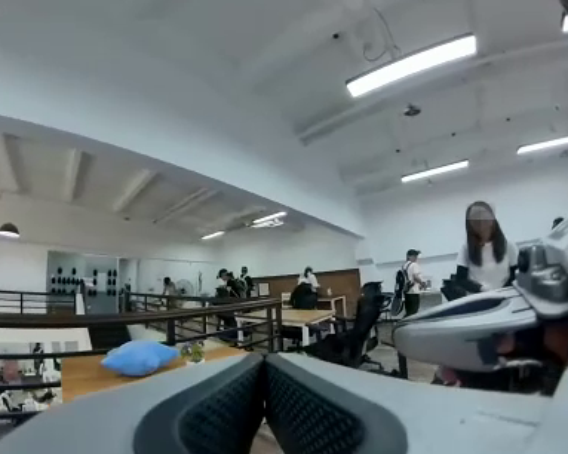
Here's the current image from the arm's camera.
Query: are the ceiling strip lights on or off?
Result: On
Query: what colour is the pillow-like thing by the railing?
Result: Light blue
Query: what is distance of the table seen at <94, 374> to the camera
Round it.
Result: 0.7 m
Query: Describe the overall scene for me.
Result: A wide-angle view of a large indoor workspace with white walls, a sloped white ceiling and long strip lights. Several people are standing around, with wooden tables, a black office chair and a dark railing in view. The gripper's dark textured fingers are at the bottom, and a bulky grey-and-white device is on the right.
